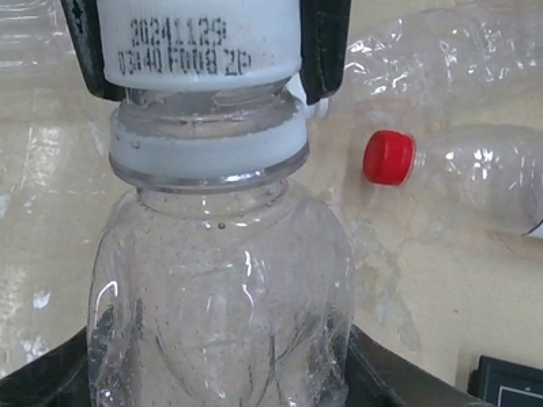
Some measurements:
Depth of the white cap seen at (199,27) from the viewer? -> 7.3 cm
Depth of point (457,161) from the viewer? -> 32.2 cm
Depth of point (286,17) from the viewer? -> 7.8 cm
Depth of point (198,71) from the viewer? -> 7.5 cm
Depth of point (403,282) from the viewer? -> 34.3 cm
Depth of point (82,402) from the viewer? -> 8.7 cm
